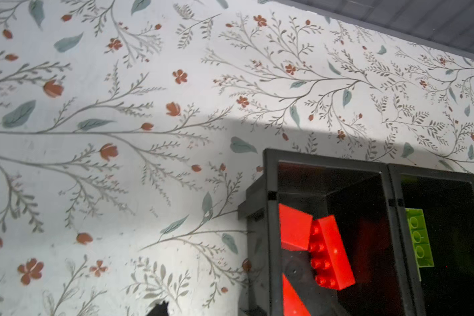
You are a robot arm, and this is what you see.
sideways alignment to the red lego at pixel (329,261) - Right by 3.1 inches.
L/R of the lime-green lego at pixel (413,212) w.r.t. gripper - Right.
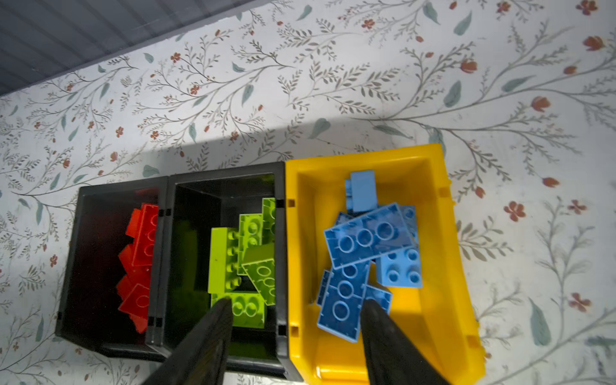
sideways alignment to the yellow bin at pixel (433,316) - Right by 4.3 inches.
L/R of the blue brick at pixel (375,233) w.r.t. gripper - Right.
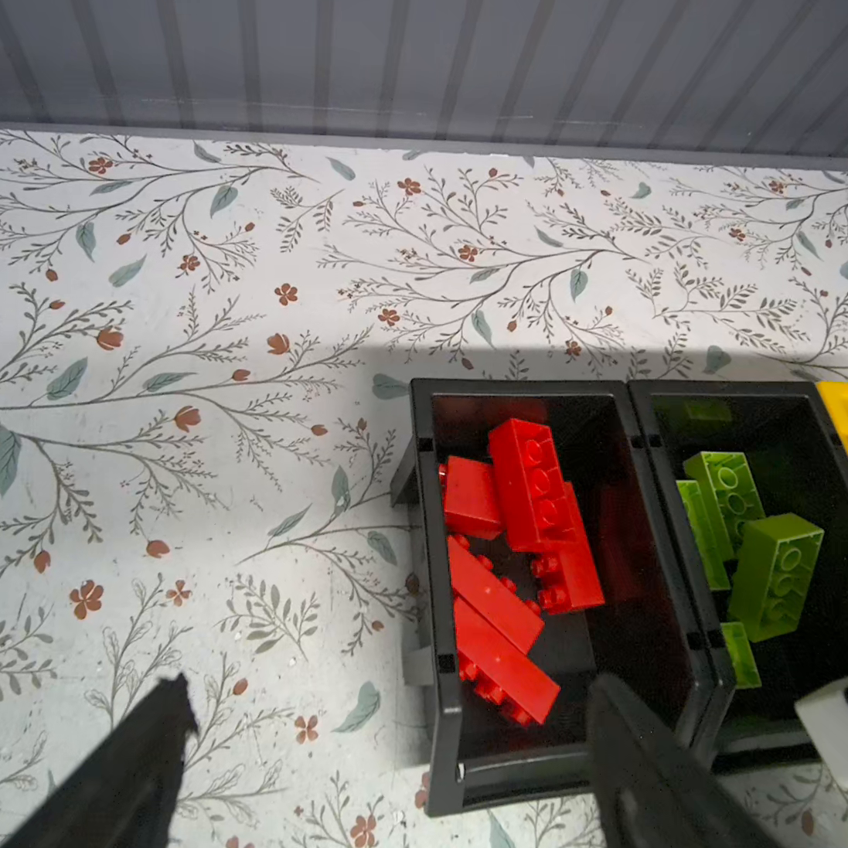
sideways alignment to the red lego at pixel (516,686) - Right by 2.5 inches.
L/R of the green lego at pixel (779,551) w.r.t. gripper - Right.
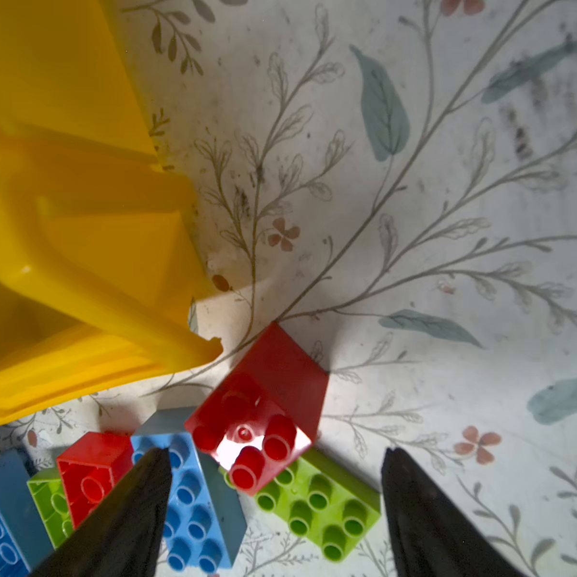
sideways alignment to the green brick at pixel (45,485) - Left by 5.2 inches.
L/R of the green lego at pixel (327,506) w.r.t. gripper - Right.
